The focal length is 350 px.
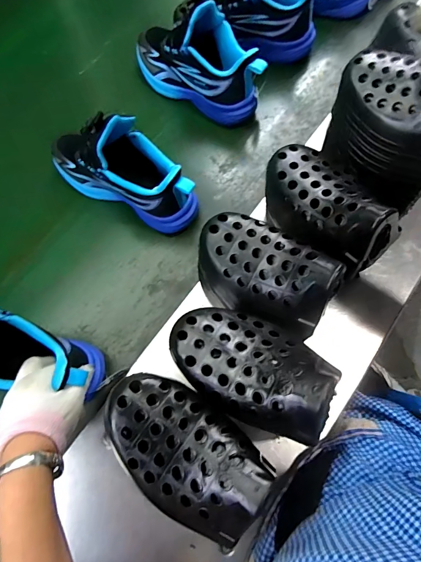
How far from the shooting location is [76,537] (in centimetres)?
38.4

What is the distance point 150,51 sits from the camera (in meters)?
0.589

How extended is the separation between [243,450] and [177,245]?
12.88 inches

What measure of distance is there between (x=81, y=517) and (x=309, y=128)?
0.633 metres

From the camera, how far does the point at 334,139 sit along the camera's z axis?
1.471 feet

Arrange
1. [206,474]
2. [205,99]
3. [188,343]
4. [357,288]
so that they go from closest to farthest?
[206,474] < [188,343] < [357,288] < [205,99]

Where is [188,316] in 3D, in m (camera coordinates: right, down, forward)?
(-0.019, 0.031, 0.311)

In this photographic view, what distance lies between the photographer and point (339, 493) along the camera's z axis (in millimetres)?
335

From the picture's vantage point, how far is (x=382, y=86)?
1.169 ft

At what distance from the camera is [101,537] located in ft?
1.262

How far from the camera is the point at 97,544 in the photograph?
0.381m

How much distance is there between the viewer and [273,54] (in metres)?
0.625

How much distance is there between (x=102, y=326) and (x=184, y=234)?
0.180 metres

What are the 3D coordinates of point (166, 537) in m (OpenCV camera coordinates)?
(-0.054, 0.313, 0.426)

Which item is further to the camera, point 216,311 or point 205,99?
point 205,99

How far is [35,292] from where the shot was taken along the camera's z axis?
526 millimetres

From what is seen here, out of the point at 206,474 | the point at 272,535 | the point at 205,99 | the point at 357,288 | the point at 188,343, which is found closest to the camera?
the point at 206,474

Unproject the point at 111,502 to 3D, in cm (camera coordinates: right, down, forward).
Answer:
(-11.3, 25.4, 39.9)

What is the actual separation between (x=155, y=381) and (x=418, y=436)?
11.36 inches

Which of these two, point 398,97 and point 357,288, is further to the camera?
point 357,288

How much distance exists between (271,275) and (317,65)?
1.644ft

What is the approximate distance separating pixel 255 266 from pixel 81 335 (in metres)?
0.275

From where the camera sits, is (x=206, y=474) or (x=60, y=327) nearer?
(x=206, y=474)
